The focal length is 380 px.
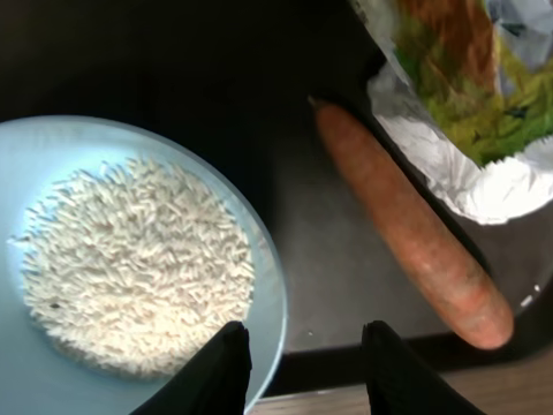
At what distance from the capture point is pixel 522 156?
0.12m

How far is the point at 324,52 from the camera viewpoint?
5.75 inches

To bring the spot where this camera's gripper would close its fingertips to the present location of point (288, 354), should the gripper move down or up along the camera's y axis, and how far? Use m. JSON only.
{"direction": "down", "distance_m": 0.036}

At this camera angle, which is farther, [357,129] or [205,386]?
[357,129]

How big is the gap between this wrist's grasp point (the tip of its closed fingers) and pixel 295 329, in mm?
82

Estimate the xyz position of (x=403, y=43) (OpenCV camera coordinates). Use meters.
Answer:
(0.040, -0.052, 0.116)

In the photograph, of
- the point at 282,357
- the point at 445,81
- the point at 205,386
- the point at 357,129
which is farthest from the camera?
the point at 282,357

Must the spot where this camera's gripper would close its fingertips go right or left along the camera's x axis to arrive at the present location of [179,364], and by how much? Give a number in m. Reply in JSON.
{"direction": "left", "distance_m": 0.045}

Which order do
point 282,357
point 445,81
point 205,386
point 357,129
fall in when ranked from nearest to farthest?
point 205,386
point 445,81
point 357,129
point 282,357

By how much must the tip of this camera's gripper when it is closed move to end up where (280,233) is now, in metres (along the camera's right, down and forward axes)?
(-0.004, -0.023, 0.068)

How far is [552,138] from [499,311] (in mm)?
72

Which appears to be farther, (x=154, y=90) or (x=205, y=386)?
(x=154, y=90)

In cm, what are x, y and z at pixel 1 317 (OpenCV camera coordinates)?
(-10.4, 4.2, 14.8)

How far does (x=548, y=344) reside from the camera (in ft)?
0.56

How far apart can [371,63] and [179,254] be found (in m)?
0.11

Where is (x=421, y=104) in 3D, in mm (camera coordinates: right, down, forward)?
(48, -34, 121)

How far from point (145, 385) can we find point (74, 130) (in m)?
0.10

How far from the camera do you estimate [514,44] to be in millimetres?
76

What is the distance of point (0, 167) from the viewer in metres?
0.13

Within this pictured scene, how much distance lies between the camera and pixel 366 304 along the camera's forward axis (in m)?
0.17

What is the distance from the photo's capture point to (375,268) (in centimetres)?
16.9

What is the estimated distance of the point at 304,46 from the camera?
14.5 centimetres

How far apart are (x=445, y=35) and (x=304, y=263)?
0.10 m

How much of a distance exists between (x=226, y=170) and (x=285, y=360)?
0.306 feet

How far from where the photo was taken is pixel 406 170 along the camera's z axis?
159 millimetres

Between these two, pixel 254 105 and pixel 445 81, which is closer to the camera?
pixel 445 81

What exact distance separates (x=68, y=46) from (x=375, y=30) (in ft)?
0.36
